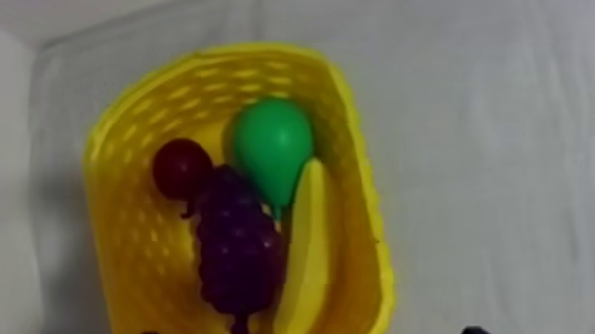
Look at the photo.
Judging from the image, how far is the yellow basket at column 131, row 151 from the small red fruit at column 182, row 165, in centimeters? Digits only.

4.3

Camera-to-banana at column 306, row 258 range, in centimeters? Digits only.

33.1

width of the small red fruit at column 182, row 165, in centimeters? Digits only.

4.8

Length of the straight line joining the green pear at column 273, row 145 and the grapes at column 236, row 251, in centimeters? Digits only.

8.1

